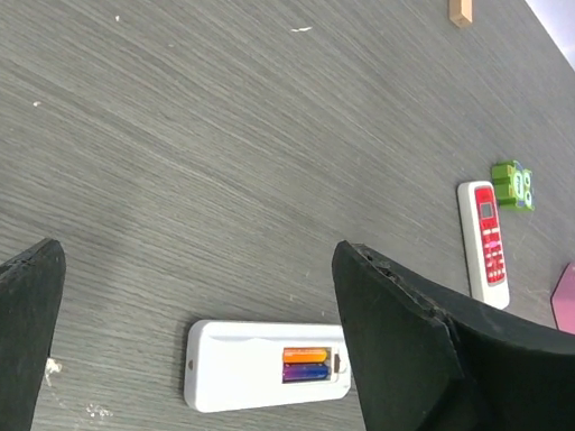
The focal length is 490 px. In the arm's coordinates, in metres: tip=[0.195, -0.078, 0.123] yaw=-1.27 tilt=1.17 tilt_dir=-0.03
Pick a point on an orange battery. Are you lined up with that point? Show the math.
Orange battery: at (306, 355)
Where the gripper would land if lowered straight down: (65, 267)
Gap right in the image ≈ 0.152 m
Gap up in the image ≈ -0.052 m
Image right, in the arm's axes = (cos(yaw), sin(yaw)) = (cos(-1.27), sin(-1.27)) = (0.296, -0.955)
Image up, in the arm's axes = (-sin(yaw), cos(yaw)) = (0.955, 0.296)
Move = gap right × image right + gap up × image up = 0.152 × (0.296, -0.955) + (-0.052) × (0.955, 0.296) = (-0.005, -0.161) m
Target = tip + move = (0.195, -0.078) + (-0.005, -0.161) = (0.190, -0.239) m
Length of the move = √((-0.005)² + (-0.161)²) = 0.161 m
Lined up (within 0.02 m)? 0.161 ≥ 0.02, so no
